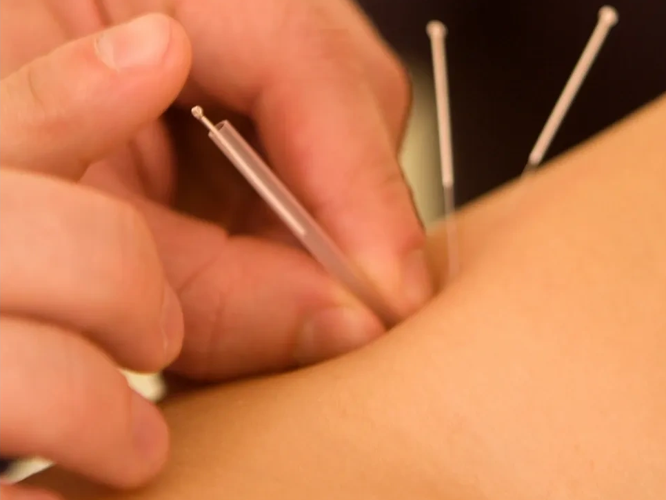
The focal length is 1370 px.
closer one (the acupuncture needle at (445, 138), the transparent tube at (295, 214)):
transparent tube
